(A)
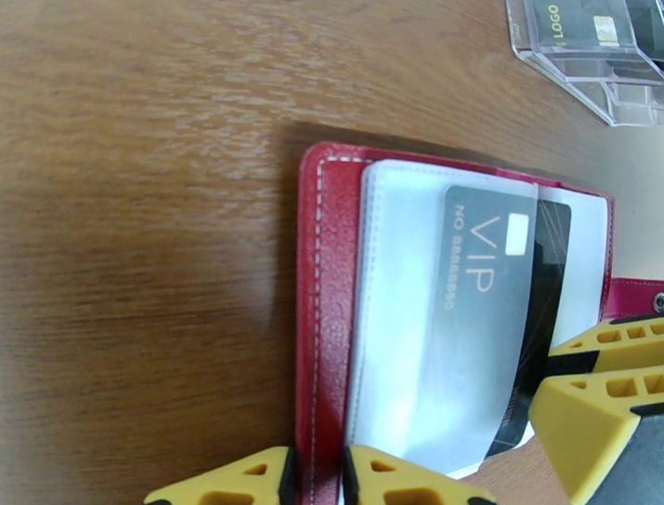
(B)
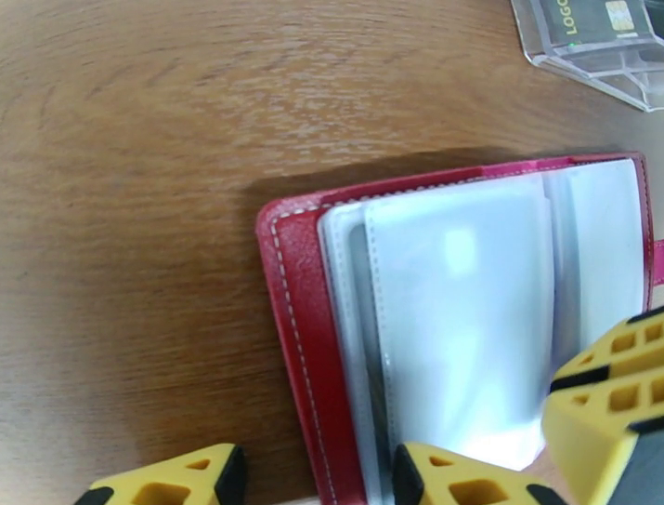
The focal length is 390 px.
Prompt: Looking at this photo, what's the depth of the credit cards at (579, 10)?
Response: 85 millimetres

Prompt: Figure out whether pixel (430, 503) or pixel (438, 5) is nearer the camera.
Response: Pixel (430, 503)

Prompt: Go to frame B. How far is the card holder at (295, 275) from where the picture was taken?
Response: 84 millimetres

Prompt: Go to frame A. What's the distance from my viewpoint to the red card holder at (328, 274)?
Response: 77 millimetres

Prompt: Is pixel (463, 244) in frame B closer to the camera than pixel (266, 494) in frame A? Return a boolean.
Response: False

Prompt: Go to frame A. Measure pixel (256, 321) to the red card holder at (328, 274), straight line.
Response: 18 millimetres

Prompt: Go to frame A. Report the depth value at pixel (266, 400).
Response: 84 millimetres

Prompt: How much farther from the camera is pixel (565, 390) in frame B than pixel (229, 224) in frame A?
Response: 23 millimetres

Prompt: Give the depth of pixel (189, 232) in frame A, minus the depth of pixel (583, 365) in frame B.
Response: -25 millimetres

